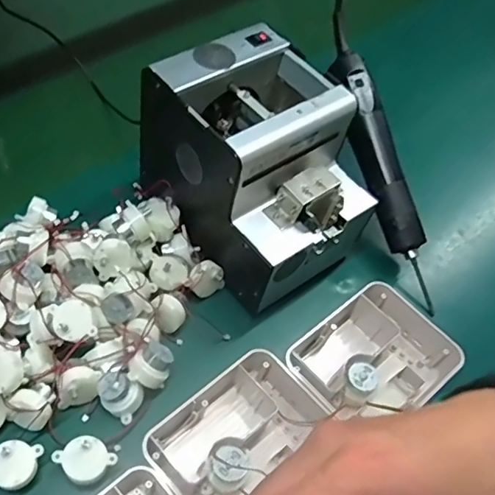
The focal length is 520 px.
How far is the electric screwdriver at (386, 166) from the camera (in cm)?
49.4
